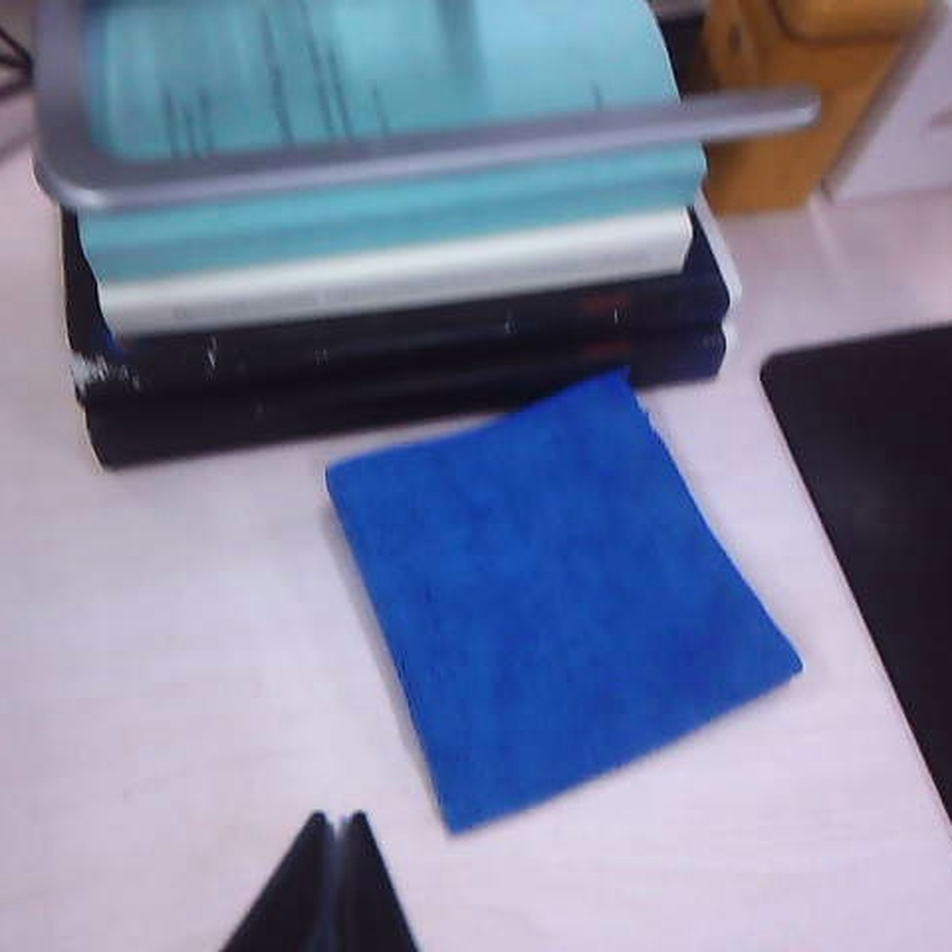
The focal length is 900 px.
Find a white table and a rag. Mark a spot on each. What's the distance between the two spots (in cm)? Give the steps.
White table: pixel (72, 673), depth: about 37.0 cm
Rag: pixel (560, 601), depth: about 37.9 cm
Gap in the image plane: about 20.3 cm
Depth gap = 37.9 - 37.0 = 0.9 cm
Straight-line distance = sqrt(gap in the image plane^2 + depth gap^2) = sqrt(20.3^2 + 0.9^2) = 20.3 cm
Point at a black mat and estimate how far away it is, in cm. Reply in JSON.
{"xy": [937, 558], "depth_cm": 40.5}
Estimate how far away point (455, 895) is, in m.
0.34
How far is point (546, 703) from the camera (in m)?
0.36
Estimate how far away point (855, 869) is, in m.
0.35
